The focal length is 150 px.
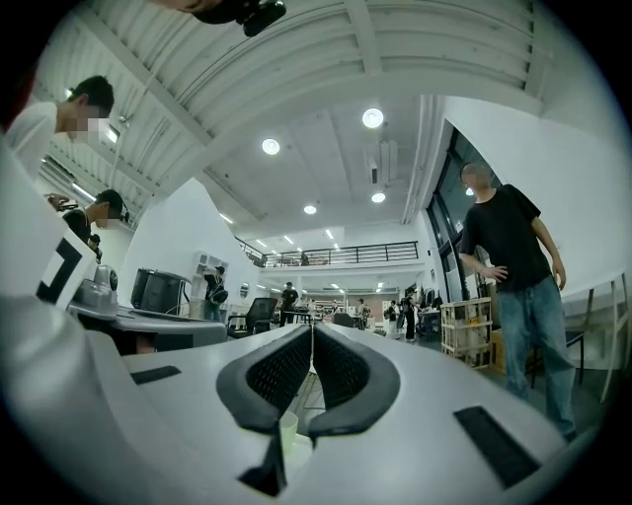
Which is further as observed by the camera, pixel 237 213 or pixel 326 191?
pixel 237 213

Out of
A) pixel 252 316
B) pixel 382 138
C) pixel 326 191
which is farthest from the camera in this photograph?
pixel 326 191

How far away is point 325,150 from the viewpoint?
4.194 metres

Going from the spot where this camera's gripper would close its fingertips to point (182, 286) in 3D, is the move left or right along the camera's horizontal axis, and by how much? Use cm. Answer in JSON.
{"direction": "left", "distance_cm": 202.9}

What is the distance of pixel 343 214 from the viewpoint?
6.561 metres

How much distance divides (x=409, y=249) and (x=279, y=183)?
580.3 centimetres

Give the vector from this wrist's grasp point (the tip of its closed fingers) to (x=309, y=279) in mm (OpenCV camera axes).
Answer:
(-247, 1241, 6284)

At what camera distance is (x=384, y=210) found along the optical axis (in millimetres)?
6072

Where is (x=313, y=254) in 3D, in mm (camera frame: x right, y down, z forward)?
(-86, 226, 6657)

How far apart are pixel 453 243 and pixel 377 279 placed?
3388 mm

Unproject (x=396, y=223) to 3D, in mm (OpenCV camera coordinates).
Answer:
(3564, -1170, 6037)

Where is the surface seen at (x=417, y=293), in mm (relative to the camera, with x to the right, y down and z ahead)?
(3461, 1484, 4395)

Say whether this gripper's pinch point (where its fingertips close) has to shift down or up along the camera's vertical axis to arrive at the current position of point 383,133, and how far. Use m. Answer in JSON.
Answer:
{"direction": "up", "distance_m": 3.361}

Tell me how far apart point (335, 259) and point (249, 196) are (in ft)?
15.518

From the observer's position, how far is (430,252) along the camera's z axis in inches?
171.49

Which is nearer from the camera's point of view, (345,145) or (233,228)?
(345,145)

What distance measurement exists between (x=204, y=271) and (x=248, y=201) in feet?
14.503

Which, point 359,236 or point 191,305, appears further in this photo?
point 359,236

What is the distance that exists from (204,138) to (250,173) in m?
4.272

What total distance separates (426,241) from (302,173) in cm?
507.1

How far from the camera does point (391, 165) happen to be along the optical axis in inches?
159.92

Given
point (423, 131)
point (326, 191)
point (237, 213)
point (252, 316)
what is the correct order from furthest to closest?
point (237, 213) > point (326, 191) > point (423, 131) > point (252, 316)

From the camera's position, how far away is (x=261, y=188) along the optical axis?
5.731 metres

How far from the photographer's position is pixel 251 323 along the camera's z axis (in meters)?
1.889

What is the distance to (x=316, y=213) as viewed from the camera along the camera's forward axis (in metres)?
6.932

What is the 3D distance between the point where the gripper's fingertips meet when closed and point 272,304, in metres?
2.190

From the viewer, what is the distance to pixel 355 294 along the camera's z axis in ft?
21.286
